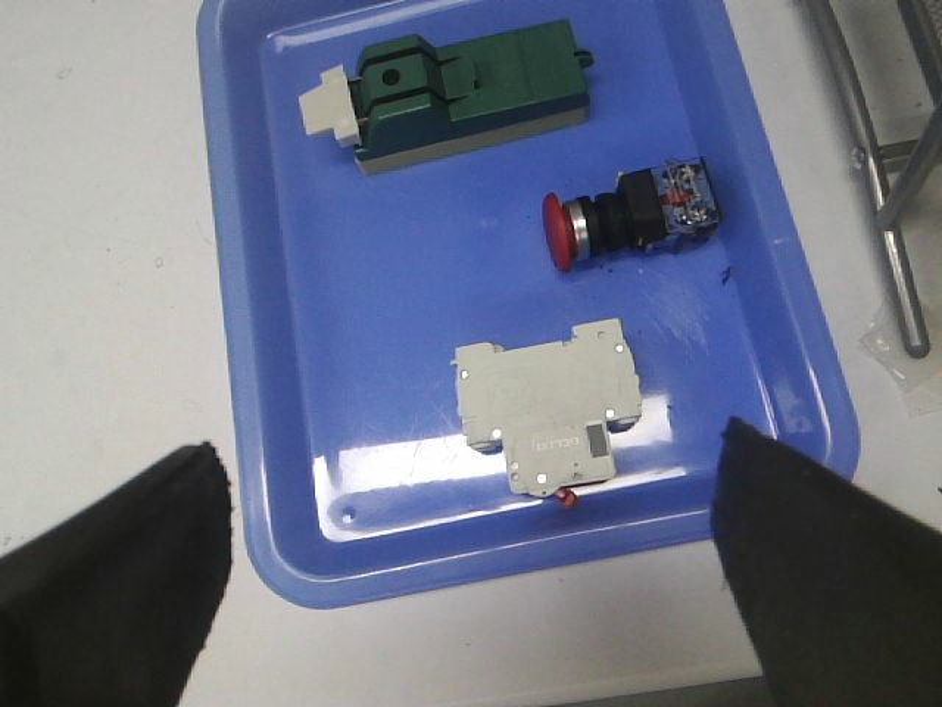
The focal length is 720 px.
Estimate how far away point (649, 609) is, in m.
0.316
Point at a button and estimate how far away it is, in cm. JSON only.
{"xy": [630, 215], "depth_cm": 32.7}
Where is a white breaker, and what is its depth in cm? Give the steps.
Pixel: (552, 407)
Edge pixels: (462, 429), (640, 396)
Apparent size = sqrt((640 - 462)^2 + (429 - 396)^2) = 181 px
True size: about 7.6 cm
Depth = focal length * true size / apparent size = 720 * 7.6 / 181 = 30.2 cm
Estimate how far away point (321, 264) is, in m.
0.373
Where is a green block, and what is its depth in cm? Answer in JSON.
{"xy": [457, 96], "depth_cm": 35.0}
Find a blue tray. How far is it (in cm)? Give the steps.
Pixel: (280, 367)
Edge pixels: (223, 308), (802, 253)
Apparent size = sqrt((802 - 223)^2 + (308 - 253)^2) = 582 px
True size: about 26.4 cm
Depth = focal length * true size / apparent size = 720 * 26.4 / 582 = 32.7 cm
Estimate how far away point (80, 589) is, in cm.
6.6
